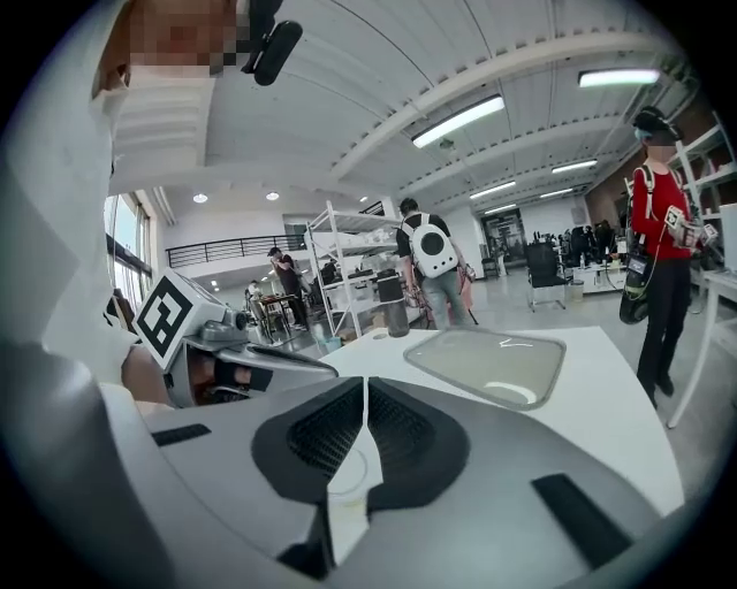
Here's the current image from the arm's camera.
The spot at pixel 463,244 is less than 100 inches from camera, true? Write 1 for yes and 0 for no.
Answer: 0
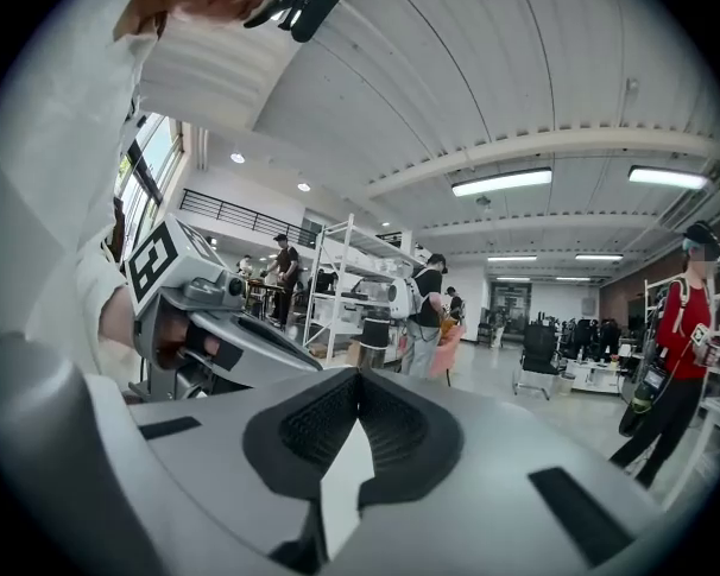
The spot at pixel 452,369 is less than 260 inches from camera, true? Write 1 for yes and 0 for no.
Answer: 1
